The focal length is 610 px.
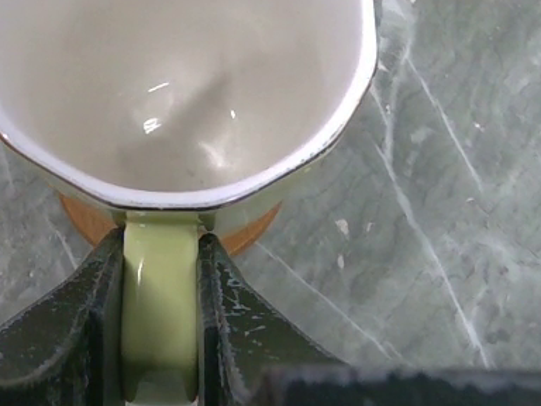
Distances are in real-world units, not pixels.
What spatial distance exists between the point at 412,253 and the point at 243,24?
0.119 metres

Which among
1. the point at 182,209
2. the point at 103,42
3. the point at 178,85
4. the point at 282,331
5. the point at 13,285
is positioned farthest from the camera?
the point at 13,285

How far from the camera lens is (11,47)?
123 mm

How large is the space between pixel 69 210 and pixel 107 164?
6.0cm

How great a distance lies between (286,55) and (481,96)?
0.127 m

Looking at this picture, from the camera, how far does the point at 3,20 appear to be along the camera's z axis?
0.120 meters

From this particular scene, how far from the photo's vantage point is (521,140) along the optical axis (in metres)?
0.250

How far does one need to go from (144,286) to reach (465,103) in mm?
182

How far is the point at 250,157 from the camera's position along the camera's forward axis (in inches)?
6.83

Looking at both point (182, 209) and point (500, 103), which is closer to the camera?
point (182, 209)

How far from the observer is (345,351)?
0.229m

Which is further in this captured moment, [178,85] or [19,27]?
[178,85]

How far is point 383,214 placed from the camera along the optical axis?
239 mm

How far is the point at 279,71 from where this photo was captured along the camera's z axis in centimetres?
15.6

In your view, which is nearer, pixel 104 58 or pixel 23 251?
pixel 104 58

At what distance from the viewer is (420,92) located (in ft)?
0.815

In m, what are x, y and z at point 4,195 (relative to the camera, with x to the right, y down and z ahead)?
(-0.102, -0.003, 0.223)

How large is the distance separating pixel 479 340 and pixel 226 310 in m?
0.167

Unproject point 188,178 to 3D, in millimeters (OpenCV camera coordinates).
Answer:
(-25, -8, 182)

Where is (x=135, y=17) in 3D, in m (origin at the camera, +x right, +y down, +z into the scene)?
(-0.036, -0.049, 0.156)

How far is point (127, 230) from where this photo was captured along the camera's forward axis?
11.9 cm

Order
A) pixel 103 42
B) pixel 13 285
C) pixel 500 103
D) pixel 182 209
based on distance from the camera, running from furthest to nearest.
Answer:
pixel 500 103, pixel 13 285, pixel 103 42, pixel 182 209

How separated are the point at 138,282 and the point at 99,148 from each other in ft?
0.218
